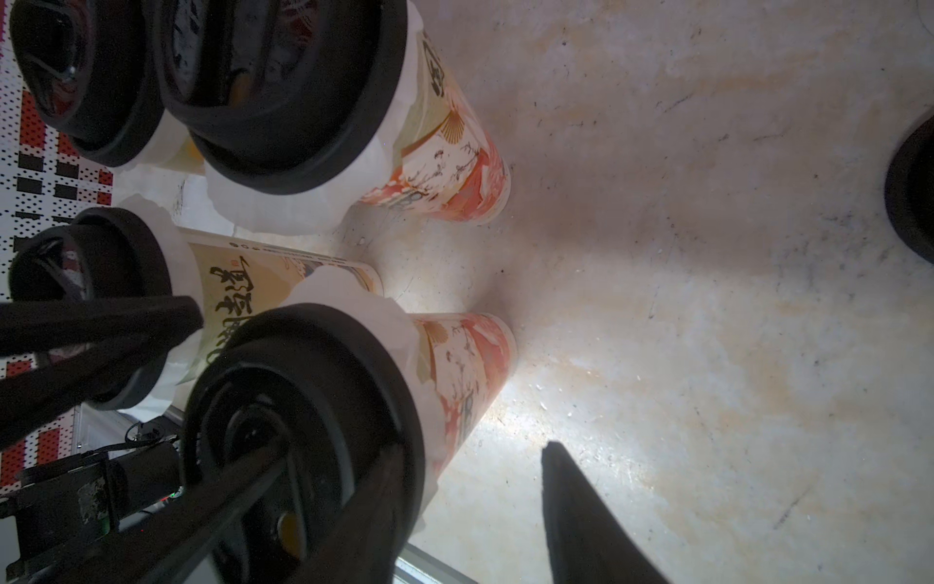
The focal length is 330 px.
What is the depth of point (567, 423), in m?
0.241
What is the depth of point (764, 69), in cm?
19.4
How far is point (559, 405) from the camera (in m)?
0.242
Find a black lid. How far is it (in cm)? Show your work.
Position in the image: (280, 76)
Edge pixels: (163, 97), (392, 97)
Size in the image = 392 - 163 = 229 px
Real size ≈ 6.3 cm
Depth = focal length * real size / size in the image = 330 * 6.3 / 229 = 9.1 cm
